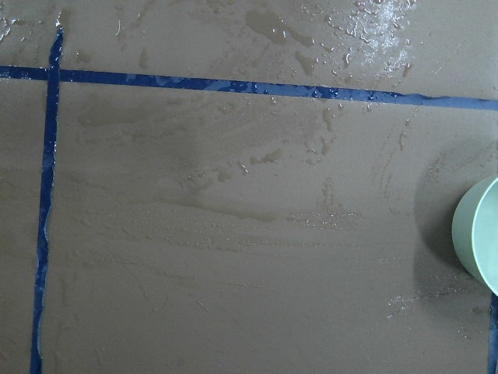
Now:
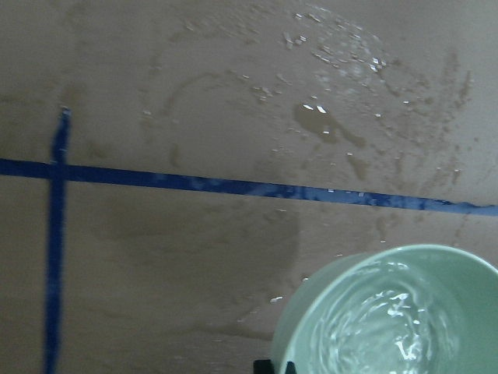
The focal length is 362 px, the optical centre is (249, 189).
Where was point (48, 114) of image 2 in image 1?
[46, 32]
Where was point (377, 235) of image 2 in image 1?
[322, 125]
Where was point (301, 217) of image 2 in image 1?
[251, 109]
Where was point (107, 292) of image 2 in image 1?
[90, 167]
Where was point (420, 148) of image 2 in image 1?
[368, 45]
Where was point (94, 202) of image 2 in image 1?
[80, 97]
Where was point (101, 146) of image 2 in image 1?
[85, 53]
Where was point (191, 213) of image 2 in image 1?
[156, 105]
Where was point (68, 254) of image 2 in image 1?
[61, 136]
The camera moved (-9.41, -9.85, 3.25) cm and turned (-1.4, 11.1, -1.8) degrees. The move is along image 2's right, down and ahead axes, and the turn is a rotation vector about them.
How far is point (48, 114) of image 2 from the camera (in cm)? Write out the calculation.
Match in image 1: (46, 32)
Lens distortion: small
Without the rotation = (46, 32) rotated by (1.4, -11.1, 1.8) degrees = (-56, -11)
Disparity in y = -11 − 114 = -125 px
Pixels from centre = -11 − 189 = -200 px
Depth = (focal length × move down − pixels from centre × move ahead) ÷ disparity = (362 × (-9.85) − (-200) × 3.25) ÷ (-125) = (-3565.7 − (-650)) ÷ (-125) = -2915.7 ÷ (-125) = 23.3 cm
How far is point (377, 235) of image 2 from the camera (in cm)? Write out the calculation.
Match in image 1: (322, 125)
Lens distortion: small
Without the rotation = (322, 125) rotated by (1.4, -11.1, 1.8) degrees = (253, 118)
Disparity in x = 253 − 377 = -124 px
Pixels from centre = 253 − 249 = 4 px
Depth = (focal length × move right − pixels from centre × move ahead) ÷ disparity = (362 × (-9.41) − 4 × 3.25) ÷ (-124) = (-3406.42 − 13) ÷ (-124) = -3419.42 ÷ (-124) = 27.6 cm
